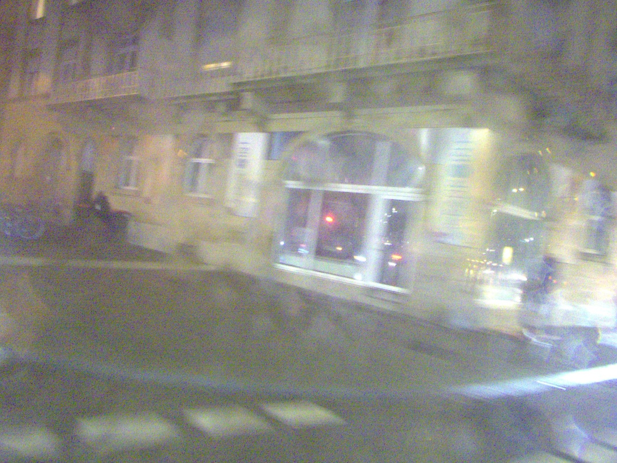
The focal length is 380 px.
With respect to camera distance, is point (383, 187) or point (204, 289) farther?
point (383, 187)

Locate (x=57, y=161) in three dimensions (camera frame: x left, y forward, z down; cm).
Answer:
(1173, 1824, -314)

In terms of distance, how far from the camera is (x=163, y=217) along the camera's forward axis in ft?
40.4

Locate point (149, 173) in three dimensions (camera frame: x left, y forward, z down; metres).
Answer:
(5.29, 12.89, -1.86)

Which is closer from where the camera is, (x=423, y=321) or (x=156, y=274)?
(x=423, y=321)

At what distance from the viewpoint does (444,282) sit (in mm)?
7384

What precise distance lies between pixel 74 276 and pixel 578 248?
1160 centimetres

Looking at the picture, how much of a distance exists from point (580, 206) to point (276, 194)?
782cm

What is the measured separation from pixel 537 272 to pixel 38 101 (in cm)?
2082

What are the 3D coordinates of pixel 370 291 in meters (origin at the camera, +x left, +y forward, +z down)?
(-1.38, 8.38, 1.29)

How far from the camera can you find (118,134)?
1410 centimetres

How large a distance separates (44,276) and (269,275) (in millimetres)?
4674

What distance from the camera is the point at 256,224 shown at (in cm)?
1013

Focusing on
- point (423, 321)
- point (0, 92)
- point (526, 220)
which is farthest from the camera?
point (0, 92)

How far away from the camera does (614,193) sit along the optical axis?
418 inches

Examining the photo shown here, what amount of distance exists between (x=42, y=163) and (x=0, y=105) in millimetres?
5670

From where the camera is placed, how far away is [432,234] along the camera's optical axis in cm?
756

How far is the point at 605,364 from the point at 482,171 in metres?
4.04

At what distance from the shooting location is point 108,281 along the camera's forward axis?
23.1 feet

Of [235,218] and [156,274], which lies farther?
[235,218]

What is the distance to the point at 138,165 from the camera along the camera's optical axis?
1378cm

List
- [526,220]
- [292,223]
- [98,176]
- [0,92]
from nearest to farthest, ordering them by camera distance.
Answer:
[526,220] → [292,223] → [98,176] → [0,92]

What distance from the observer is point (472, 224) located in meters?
7.31
